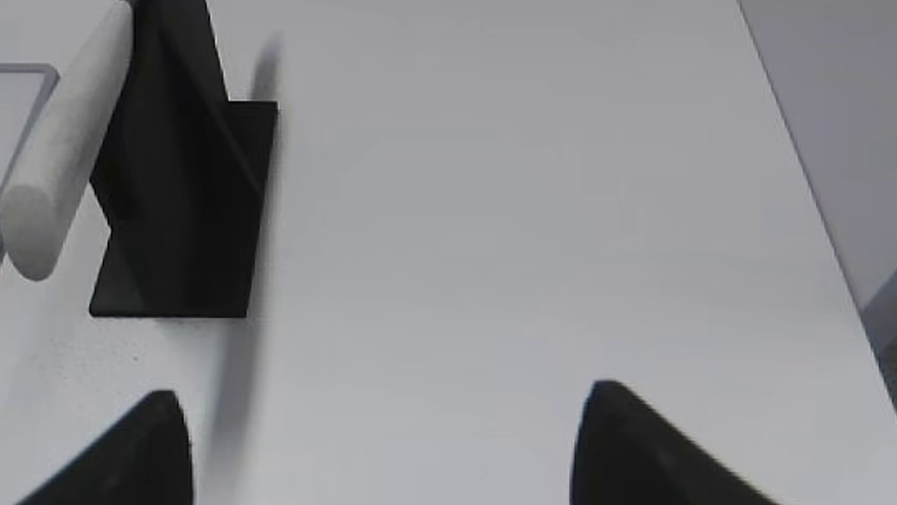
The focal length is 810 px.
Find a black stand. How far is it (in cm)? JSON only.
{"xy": [182, 164], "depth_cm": 39.4}
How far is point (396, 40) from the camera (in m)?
0.528
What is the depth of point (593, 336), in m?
0.396
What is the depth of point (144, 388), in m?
0.383
